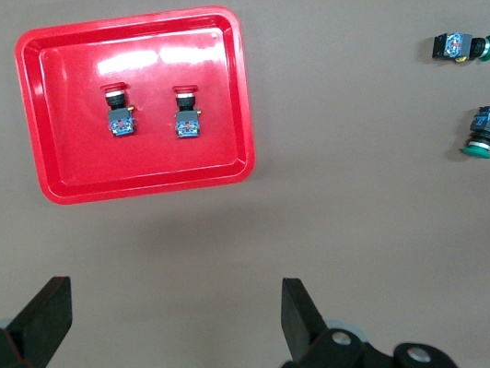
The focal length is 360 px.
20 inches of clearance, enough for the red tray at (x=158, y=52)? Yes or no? yes
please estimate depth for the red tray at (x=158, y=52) about 54 centimetres
